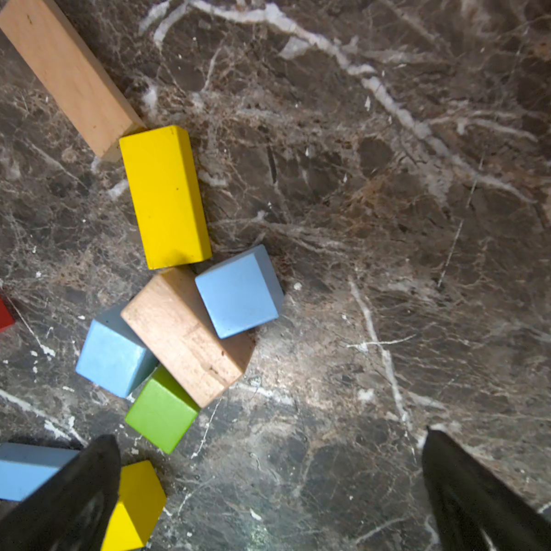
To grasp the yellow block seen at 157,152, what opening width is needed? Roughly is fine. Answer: It's about 32 mm across.
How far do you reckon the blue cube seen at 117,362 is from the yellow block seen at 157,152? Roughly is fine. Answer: Around 97 mm.
